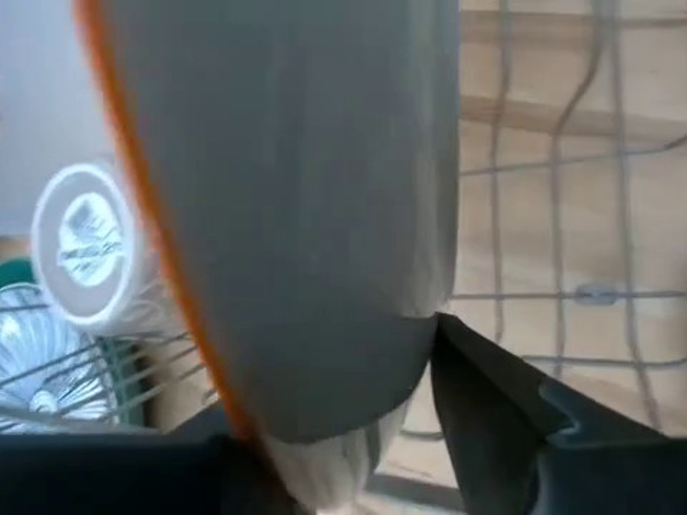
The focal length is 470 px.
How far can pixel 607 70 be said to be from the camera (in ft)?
0.72

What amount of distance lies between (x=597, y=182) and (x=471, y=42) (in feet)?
0.33

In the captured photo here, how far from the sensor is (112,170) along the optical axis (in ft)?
0.72

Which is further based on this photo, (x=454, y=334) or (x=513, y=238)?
(x=513, y=238)

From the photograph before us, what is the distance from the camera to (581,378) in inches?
8.99

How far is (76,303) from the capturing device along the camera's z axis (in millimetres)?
229

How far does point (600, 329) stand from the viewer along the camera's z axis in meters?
0.22

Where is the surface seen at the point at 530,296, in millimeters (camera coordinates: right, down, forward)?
(95, 20, 238)

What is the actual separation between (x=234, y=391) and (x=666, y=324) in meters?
0.22

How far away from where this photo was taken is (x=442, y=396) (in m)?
0.09

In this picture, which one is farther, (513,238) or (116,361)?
(116,361)

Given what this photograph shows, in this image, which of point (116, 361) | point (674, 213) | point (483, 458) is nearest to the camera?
point (483, 458)

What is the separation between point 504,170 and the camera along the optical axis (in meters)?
0.24

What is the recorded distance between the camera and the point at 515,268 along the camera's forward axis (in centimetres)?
24.2

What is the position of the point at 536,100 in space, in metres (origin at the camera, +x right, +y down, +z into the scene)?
(0.097, -0.079, 0.236)

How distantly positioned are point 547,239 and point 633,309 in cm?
5.0

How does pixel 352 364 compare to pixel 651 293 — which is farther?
pixel 651 293

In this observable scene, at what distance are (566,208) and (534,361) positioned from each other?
7.9 cm

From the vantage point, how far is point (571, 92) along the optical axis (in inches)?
8.99

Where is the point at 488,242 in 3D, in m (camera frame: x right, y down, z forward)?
(0.077, -0.008, 0.248)

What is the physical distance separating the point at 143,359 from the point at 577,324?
1.020 ft

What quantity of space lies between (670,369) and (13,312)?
0.46 m

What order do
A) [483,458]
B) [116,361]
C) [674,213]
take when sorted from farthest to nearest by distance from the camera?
[116,361] → [674,213] → [483,458]
